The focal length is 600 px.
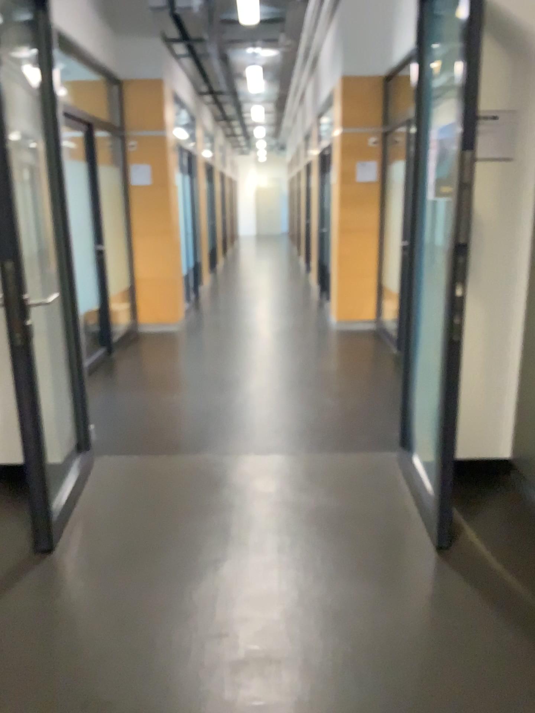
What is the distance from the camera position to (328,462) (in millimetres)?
3361

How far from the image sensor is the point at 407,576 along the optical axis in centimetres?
234

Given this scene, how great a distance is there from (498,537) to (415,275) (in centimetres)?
128

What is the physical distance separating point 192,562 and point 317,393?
2256mm

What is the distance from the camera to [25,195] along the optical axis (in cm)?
224

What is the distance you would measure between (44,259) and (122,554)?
1.25 metres

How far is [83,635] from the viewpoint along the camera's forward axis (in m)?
2.05

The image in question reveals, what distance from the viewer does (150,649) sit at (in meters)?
1.98

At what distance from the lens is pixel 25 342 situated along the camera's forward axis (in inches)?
91.1

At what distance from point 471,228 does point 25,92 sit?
5.65ft

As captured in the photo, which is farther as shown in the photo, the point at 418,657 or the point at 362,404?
the point at 362,404

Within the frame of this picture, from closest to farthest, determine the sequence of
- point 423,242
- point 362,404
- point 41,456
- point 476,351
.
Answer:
point 41,456
point 423,242
point 476,351
point 362,404

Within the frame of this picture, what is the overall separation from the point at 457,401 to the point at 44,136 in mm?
2001

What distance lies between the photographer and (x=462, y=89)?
82.3 inches

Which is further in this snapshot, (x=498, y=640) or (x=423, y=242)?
(x=423, y=242)

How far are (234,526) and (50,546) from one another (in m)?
0.78

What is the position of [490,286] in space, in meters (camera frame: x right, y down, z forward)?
(1.08, -0.33, 2.94)

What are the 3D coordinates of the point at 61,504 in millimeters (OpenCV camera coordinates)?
(-954, 689, 2781)

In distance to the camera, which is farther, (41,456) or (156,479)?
(156,479)

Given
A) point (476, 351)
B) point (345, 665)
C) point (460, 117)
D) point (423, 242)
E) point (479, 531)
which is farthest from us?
point (476, 351)

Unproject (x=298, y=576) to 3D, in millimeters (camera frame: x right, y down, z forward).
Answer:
(115, 862, 2344)

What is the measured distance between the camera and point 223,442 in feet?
12.0

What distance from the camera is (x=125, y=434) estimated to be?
3.77 m
